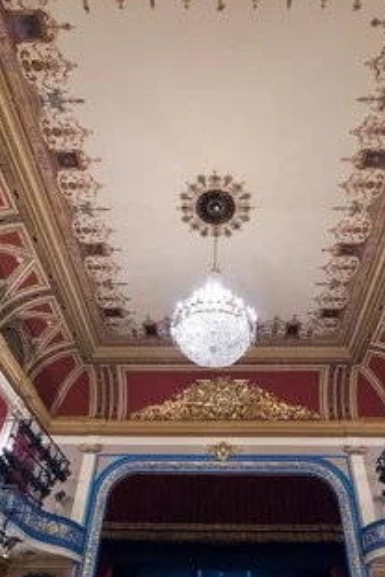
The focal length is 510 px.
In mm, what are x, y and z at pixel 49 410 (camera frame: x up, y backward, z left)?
(-2931, -12108, 3384)

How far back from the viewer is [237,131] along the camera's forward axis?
26.1 feet

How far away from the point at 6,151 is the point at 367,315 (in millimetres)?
7538

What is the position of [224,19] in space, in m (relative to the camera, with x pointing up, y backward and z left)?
(3.26, -6.85, -0.41)

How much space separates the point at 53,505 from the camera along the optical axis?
1077cm

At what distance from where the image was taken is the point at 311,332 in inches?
462

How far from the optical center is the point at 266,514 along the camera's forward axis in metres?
11.7

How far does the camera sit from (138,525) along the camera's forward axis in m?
11.6

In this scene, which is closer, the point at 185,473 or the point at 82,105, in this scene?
the point at 82,105

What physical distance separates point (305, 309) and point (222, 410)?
3.08 metres

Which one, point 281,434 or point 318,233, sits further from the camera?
point 281,434

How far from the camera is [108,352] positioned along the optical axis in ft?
40.5

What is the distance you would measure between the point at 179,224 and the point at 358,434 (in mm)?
6326

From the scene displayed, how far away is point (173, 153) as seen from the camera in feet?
27.2

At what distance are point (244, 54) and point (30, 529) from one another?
867 cm

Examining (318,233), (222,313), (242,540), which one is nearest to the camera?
(222,313)

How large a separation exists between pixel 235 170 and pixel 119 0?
2.80 m

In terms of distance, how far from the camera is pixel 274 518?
38.3ft

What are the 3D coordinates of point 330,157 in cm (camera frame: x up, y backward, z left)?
(199, -823, -215)

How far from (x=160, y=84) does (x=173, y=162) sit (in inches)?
49.8

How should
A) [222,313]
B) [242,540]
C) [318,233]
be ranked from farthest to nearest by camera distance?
[242,540] > [318,233] > [222,313]

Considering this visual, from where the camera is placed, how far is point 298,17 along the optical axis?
678 cm

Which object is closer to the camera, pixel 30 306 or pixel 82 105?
pixel 82 105
